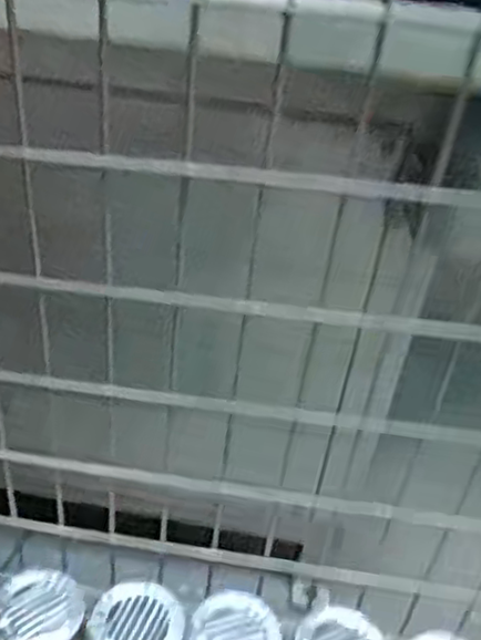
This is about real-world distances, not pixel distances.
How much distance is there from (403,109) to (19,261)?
0.30 metres

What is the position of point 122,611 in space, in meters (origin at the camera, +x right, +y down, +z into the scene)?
(-0.112, 0.278, 0.706)

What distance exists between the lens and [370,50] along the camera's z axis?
457mm

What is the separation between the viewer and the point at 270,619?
70.8 cm

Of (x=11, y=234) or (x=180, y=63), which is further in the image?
(x=180, y=63)

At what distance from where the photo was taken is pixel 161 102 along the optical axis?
2.076 feet

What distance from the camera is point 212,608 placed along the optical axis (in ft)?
2.35

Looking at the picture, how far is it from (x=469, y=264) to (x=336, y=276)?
0.15 meters

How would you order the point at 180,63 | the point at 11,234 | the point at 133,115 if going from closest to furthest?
the point at 11,234, the point at 180,63, the point at 133,115

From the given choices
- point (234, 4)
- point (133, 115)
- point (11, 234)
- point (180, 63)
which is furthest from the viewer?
point (133, 115)

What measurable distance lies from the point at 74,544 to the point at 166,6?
790 millimetres

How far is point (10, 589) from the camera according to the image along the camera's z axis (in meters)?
0.72

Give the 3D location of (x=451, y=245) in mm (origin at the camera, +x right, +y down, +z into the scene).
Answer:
(154, -54, 576)

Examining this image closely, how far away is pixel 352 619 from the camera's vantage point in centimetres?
72.1

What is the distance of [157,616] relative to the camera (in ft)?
2.29

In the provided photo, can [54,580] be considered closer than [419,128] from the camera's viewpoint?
No

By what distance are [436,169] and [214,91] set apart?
0.19 meters

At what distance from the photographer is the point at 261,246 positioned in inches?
27.76

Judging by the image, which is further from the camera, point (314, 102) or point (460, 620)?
point (460, 620)

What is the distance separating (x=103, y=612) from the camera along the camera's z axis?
70.6 cm

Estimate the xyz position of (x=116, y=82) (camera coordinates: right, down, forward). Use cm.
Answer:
(-10.2, -19.5, 63.4)

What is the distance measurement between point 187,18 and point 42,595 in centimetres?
54.7

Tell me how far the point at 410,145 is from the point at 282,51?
0.583ft
